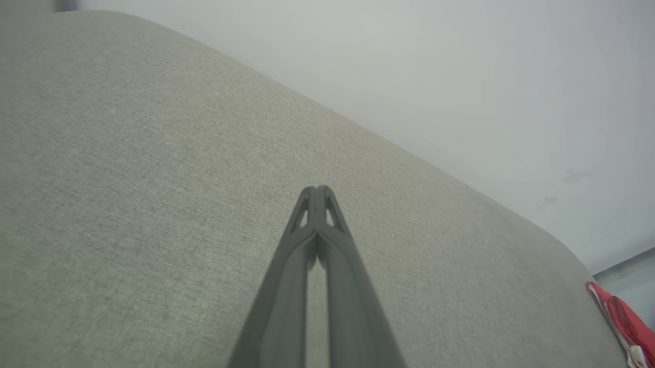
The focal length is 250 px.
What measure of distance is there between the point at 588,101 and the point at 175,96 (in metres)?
0.851

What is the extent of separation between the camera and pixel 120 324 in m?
0.127

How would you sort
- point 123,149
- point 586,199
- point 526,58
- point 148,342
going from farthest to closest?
1. point 586,199
2. point 526,58
3. point 123,149
4. point 148,342

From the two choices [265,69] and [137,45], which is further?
[265,69]

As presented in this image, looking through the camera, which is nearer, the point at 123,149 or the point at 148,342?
the point at 148,342

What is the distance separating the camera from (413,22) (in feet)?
1.695

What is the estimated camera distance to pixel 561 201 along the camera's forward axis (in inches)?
29.11

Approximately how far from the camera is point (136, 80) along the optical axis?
0.253 m

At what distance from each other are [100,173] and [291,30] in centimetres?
50.5

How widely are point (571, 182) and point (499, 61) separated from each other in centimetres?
45.3

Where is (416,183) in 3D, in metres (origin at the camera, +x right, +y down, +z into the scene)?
(0.132, 0.013, 0.375)

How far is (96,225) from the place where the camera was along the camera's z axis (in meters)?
0.149

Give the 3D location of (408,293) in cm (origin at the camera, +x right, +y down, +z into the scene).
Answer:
(7.3, 10.8, 22.5)

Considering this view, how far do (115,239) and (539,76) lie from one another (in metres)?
0.778

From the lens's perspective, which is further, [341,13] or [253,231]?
[341,13]

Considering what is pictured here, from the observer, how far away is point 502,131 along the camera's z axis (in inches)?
24.88

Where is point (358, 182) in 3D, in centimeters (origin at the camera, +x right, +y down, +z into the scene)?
(3.8, 0.9, 30.5)

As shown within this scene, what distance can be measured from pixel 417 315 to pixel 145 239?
219 mm

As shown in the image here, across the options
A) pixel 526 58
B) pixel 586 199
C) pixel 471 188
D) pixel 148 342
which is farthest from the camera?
pixel 586 199

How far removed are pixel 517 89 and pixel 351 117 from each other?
1.289 feet

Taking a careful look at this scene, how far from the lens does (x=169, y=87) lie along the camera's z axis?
27.1cm

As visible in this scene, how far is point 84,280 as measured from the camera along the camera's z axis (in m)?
0.130

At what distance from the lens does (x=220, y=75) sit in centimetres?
34.5
